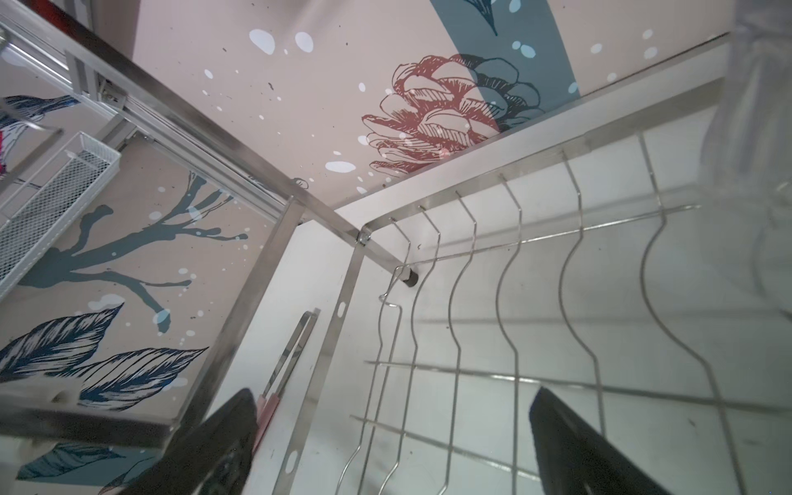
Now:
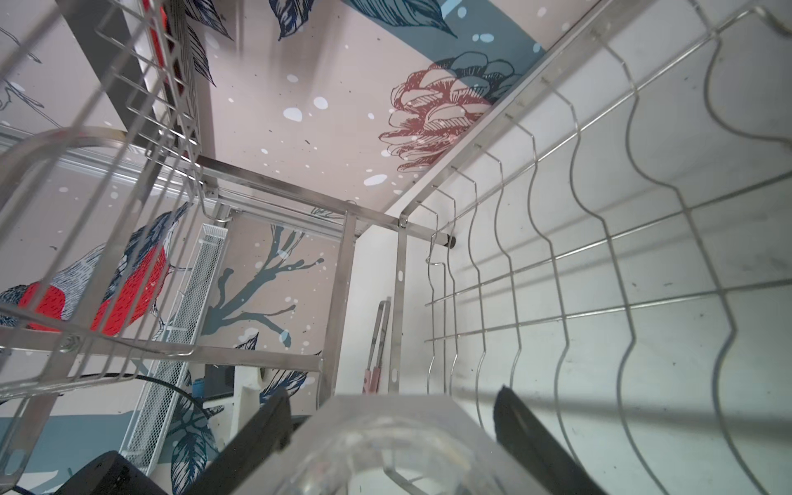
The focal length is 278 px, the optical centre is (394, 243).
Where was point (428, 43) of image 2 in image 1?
[462, 26]
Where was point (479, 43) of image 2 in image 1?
[517, 54]
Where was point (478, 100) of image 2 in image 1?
[488, 121]
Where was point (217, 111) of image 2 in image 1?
out of view
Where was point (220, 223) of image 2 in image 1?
[114, 143]
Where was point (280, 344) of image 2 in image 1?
[152, 326]
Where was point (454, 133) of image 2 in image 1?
[448, 148]
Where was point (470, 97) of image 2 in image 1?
[482, 113]
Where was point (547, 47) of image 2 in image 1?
[583, 92]
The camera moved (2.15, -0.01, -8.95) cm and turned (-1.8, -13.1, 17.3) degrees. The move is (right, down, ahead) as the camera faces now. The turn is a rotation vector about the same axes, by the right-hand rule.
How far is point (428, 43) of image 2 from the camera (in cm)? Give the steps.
In image 1: (462, 26)
Lens distortion: small, but non-square pixels can throw off triangulation
Depth by eye ≈ 34.9 cm
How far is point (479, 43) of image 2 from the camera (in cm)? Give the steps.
In image 1: (517, 54)
Lens distortion: small, but non-square pixels can throw off triangulation
Depth by eye ≈ 33.9 cm
